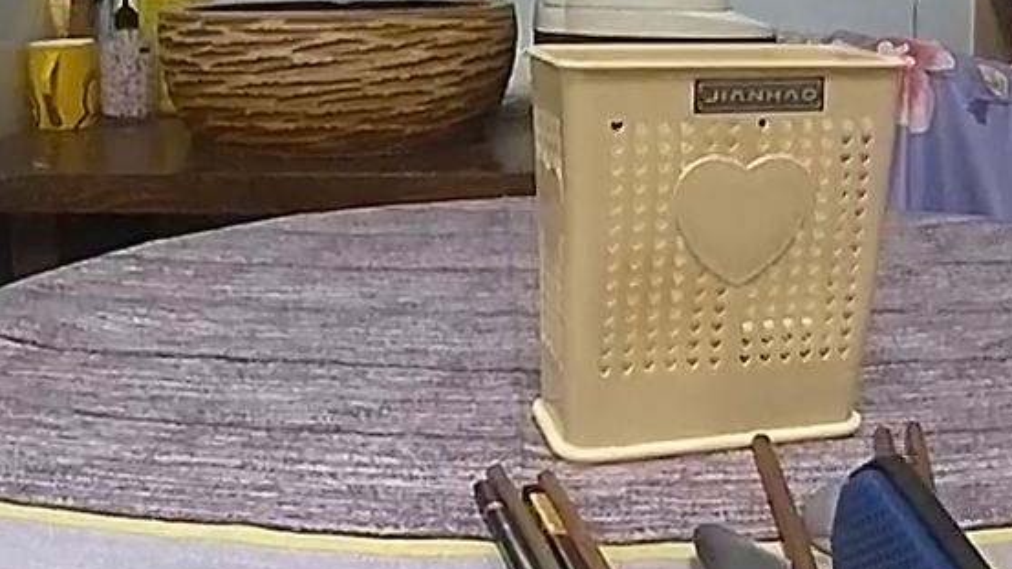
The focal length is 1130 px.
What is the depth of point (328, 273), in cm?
67.5
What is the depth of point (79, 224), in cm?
107.4
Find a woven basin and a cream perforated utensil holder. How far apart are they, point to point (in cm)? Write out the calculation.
Woven basin: pixel (251, 70), depth ≈ 106.1 cm
Cream perforated utensil holder: pixel (709, 176), depth ≈ 39.9 cm
Offset across the image ≈ 25.8 cm
Depth offset = 106.1 - 39.9 = 66.2 cm
Straight-line distance = sqrt(offset across the image^2 + depth offset^2) = sqrt(25.8^2 + 66.2^2) = 71.0 cm
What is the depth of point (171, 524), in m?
0.371
